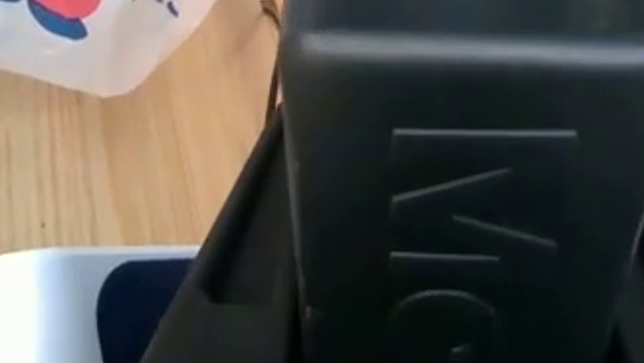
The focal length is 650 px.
I want to know how far point (60, 137) is from the camera. (Unit: cm) Answer in JSON.
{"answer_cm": 20.7}
Find which of point (141, 52) and point (484, 292) lies farther from the camera. Answer in JSON.
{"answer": "point (141, 52)"}
Has point (532, 332) got more than 13 cm of space between it and the camera? Answer in JSON.
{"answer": false}
What's the depth to point (320, 233), in cm? Answer in JSON.
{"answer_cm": 6.3}
